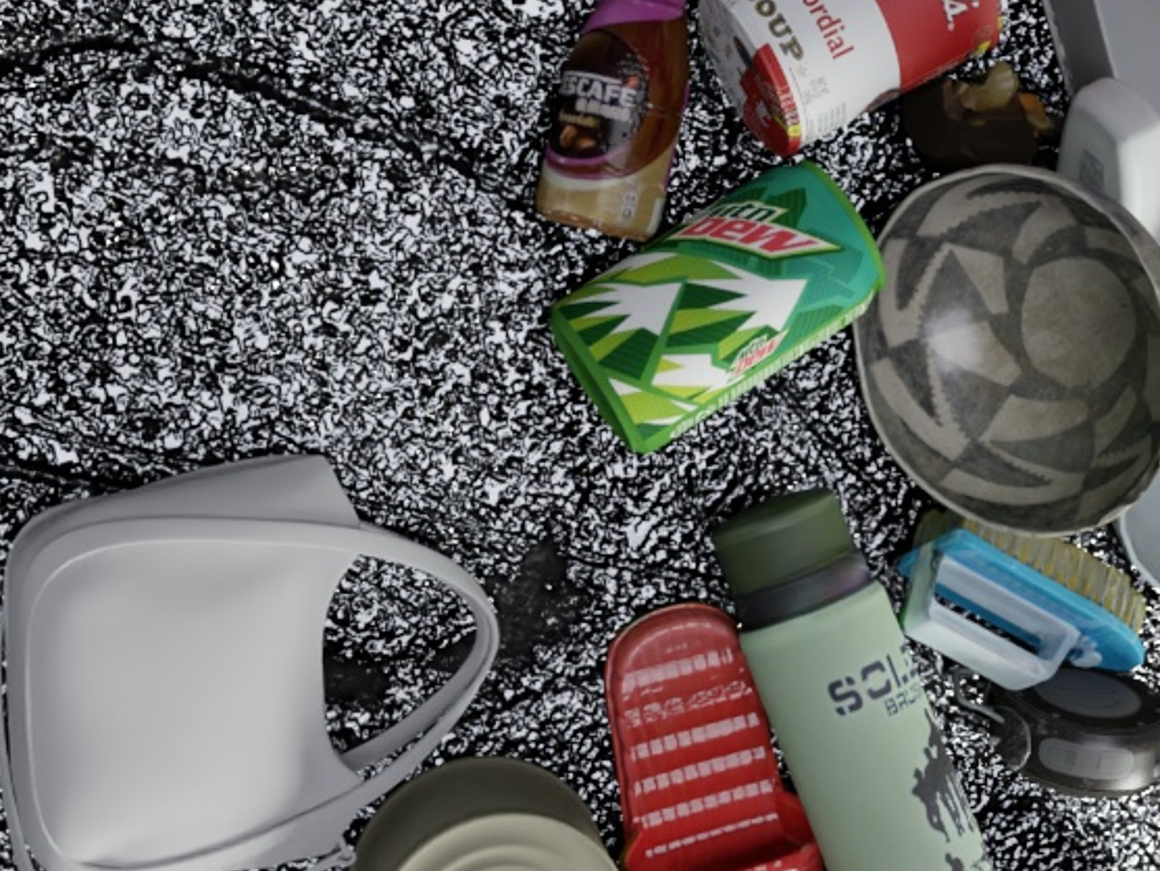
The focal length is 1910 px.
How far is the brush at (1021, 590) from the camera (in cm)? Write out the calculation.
Edge pixels: (898, 566), (1143, 624)
Physical span parallel to the image plane: about 12.7 cm
Apparent span = sqrt((1143 - 898)^2 + (624 - 566)^2) = 252 px
Distance = focal length * physical span / apparent span = 1910 * 12.7 / 252 = 96.3 cm
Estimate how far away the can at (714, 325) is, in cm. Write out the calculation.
Edge pixels: (583, 389), (861, 215)
Physical span parallel to the image plane: about 15.4 cm
Apparent span = sqrt((861 - 583)^2 + (389 - 215)^2) = 328 px
Distance = focal length * physical span / apparent span = 1910 * 15.4 / 328 = 89.7 cm
